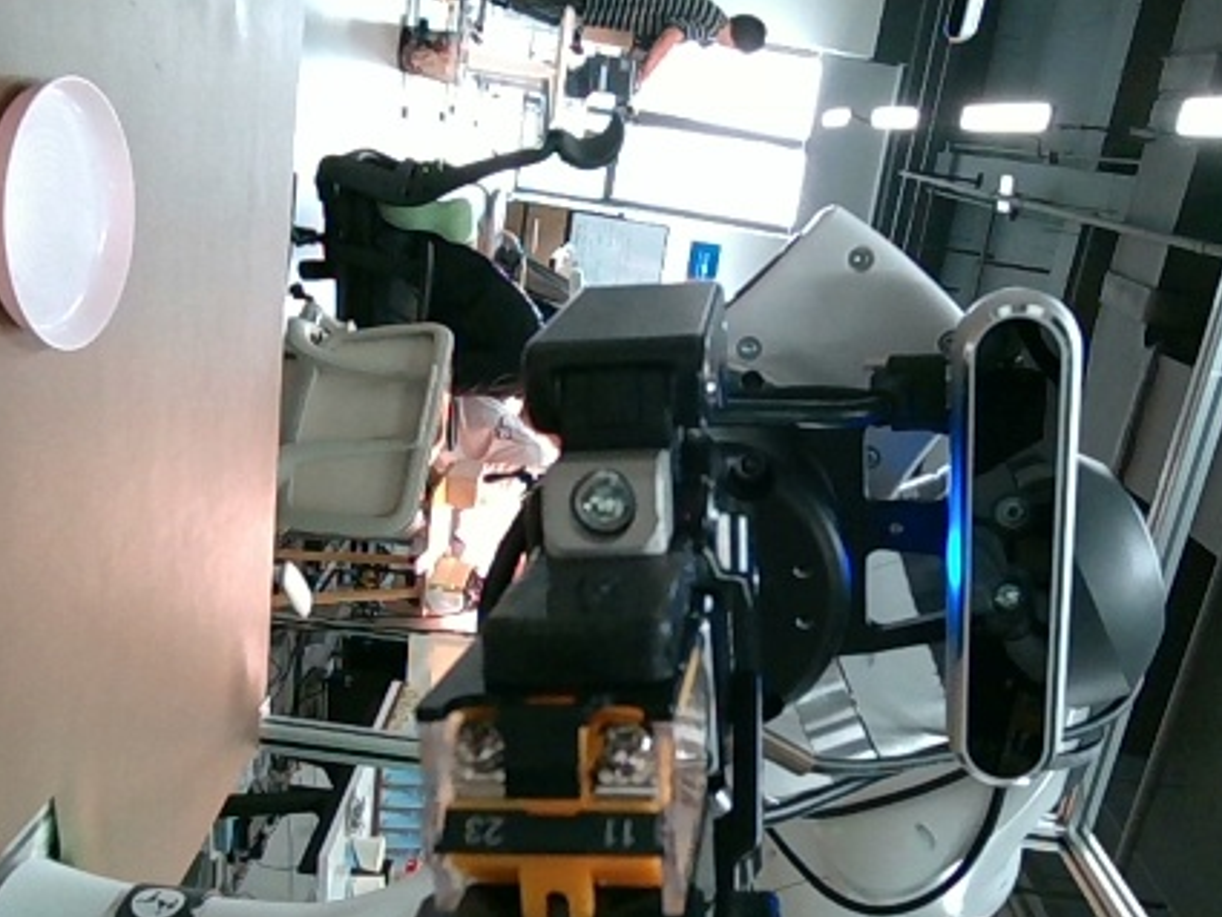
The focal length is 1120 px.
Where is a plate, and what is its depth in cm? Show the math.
Location: (58, 162)
Endpoints: (57, 79), (57, 349)
Apparent span = 349 − 79 = 270 px
Actual span ≈ 17.6 cm
Depth = focal length × actual span / apparent span = 1120 × 17.6 / 270 = 73.0 cm
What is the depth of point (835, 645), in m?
0.211
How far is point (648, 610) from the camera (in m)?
0.126
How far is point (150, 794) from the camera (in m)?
1.094
